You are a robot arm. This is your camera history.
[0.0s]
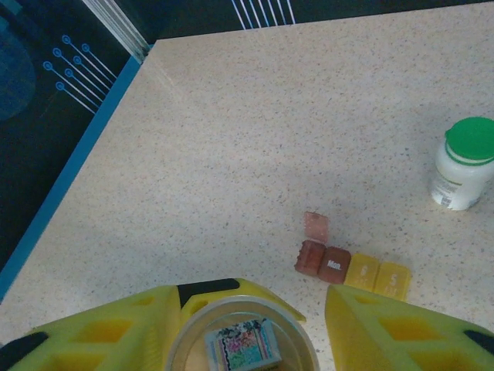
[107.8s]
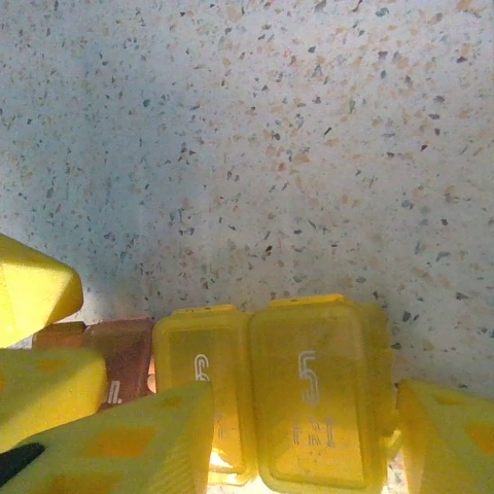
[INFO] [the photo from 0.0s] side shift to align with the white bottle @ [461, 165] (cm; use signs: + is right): 18.2
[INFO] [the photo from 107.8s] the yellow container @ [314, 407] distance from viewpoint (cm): 8.4
